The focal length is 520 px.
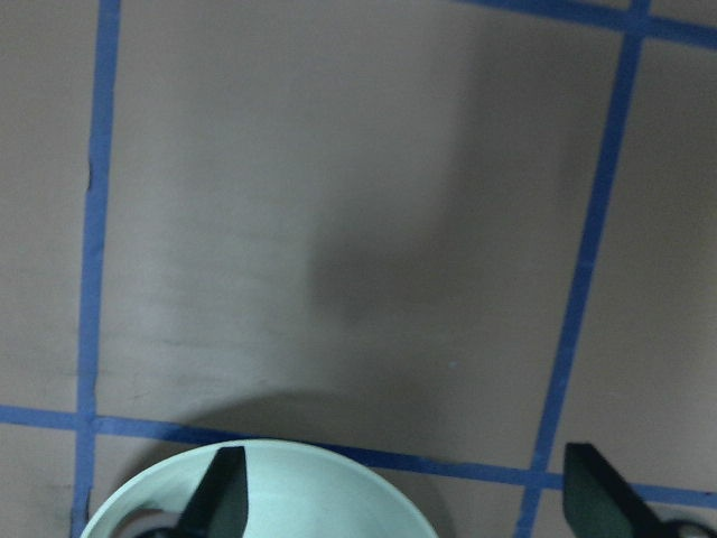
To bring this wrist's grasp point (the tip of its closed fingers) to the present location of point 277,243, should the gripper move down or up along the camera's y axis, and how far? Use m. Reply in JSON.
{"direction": "up", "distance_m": 0.071}

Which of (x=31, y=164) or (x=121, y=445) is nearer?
(x=31, y=164)

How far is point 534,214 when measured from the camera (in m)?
0.267

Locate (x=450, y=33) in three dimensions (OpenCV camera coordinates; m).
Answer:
(0.043, -0.116, 0.253)

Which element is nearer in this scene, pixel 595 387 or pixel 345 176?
pixel 345 176

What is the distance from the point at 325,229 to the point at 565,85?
13.9cm

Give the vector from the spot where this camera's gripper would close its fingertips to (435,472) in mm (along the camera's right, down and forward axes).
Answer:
(28, 53, 124)

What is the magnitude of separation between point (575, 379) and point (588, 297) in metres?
0.045

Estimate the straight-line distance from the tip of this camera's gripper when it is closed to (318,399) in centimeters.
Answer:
12.1

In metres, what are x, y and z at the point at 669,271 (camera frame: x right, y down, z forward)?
(0.163, 0.000, 0.275)

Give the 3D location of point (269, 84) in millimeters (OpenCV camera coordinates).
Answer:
(-45, -91, 252)

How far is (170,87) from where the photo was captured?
25.0 centimetres

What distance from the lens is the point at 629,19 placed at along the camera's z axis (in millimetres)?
255

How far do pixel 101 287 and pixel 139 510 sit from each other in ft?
0.391

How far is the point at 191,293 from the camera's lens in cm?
26.4

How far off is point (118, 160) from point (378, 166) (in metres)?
0.127

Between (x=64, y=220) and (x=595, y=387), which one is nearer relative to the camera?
(x=64, y=220)

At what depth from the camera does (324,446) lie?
0.915 feet

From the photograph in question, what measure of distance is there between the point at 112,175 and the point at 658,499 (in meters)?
0.341

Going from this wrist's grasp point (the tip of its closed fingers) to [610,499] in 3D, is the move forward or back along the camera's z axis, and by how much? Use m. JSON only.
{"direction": "back", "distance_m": 0.043}

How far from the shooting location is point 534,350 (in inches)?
10.91

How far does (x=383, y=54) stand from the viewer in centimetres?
25.3

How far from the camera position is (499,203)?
265 mm

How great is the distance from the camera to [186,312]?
0.870 feet

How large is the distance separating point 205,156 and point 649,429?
278 millimetres
